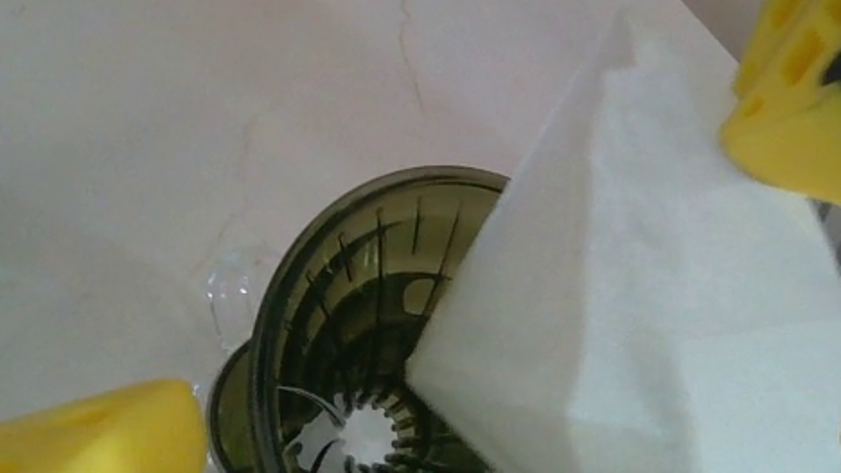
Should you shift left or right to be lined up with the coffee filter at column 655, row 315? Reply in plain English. Right, no doubt.
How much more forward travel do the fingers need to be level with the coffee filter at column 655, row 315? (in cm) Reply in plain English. I'd say 3.5 cm.
